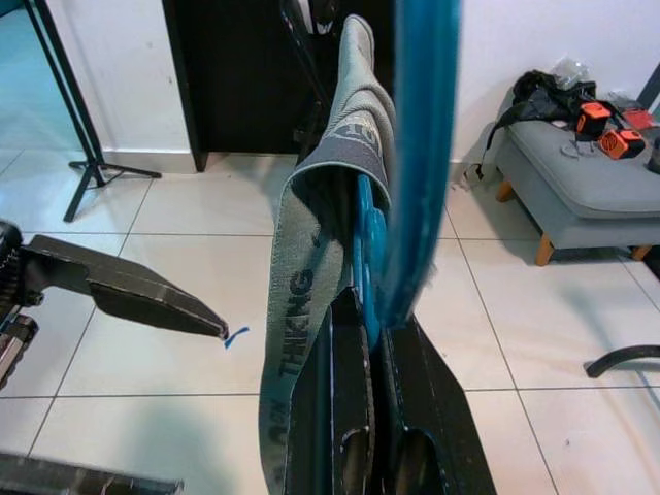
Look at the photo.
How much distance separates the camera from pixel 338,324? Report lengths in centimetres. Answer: 7.6cm
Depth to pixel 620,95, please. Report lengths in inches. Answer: 52.2in
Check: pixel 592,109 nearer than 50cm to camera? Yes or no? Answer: no
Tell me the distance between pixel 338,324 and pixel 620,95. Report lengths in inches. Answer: 64.2in
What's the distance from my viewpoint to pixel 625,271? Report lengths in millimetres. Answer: 1273mm
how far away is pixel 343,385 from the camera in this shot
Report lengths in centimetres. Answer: 6.6cm
